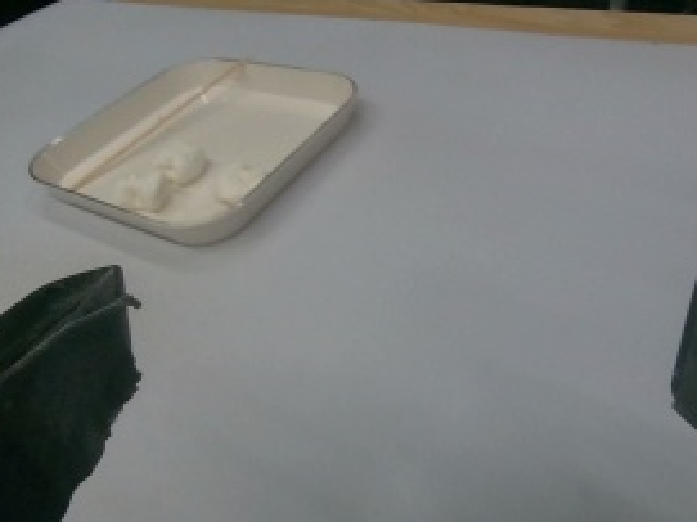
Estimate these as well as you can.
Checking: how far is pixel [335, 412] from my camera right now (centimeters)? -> The depth is 18.9 cm.
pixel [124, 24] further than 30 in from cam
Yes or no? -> no
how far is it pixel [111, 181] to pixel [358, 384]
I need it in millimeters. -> Roughly 203 mm.
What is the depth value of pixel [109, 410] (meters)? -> 0.077 m.
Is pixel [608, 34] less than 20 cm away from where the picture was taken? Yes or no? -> no
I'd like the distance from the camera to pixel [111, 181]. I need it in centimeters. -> Somewhere near 31.6 cm.
